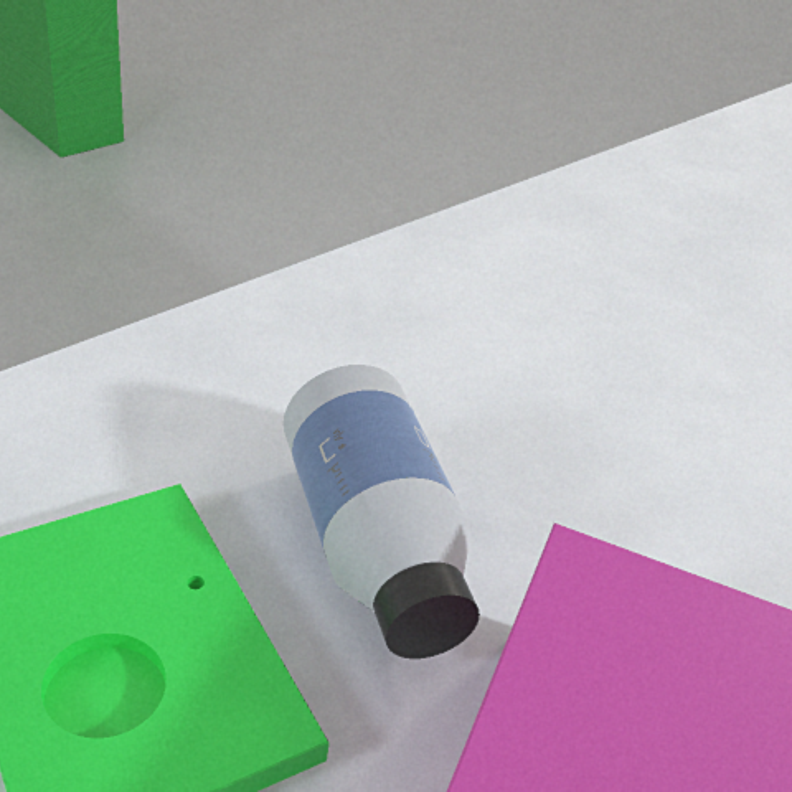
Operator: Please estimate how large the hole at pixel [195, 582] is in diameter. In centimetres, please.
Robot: 0.6
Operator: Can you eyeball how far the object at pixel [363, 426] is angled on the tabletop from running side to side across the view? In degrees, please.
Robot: 72
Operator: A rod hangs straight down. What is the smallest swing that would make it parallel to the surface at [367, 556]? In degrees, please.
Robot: 30
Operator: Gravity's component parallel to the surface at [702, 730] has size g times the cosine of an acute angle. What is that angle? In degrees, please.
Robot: 90
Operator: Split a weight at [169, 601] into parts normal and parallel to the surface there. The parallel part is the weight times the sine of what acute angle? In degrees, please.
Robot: 0
